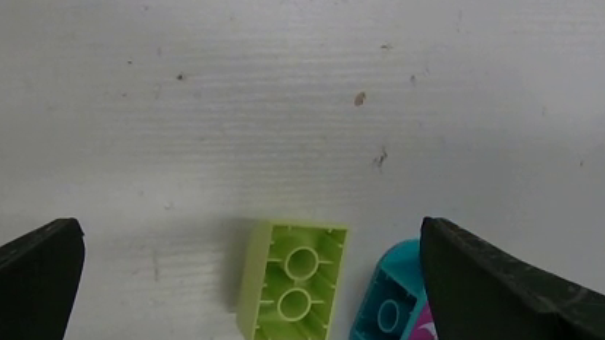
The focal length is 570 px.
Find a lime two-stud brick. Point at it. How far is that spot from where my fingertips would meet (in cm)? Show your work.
Where the fingertips would meet: pixel (247, 231), depth ≈ 14.9 cm
Lime two-stud brick: pixel (292, 259), depth ≈ 21.2 cm
Ahead = object depth − fingertip depth = 21.2 − 14.9 = 6.3 cm
Right of the fingertips ≈ 1.4 cm
Down from the fingertips ≈ 1.7 cm
Straight-line distance = √(ahead² + right² + down²) = √(6.3² + 1.4² + 1.7²) = 6.7 cm
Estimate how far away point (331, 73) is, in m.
0.216
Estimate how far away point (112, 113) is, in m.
0.193
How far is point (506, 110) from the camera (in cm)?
24.7
